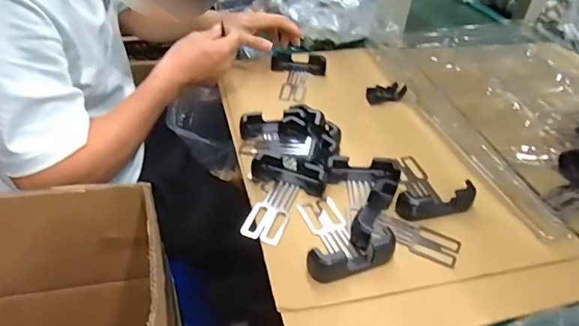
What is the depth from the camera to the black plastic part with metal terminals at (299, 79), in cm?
76.1
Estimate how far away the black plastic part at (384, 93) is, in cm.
72.4
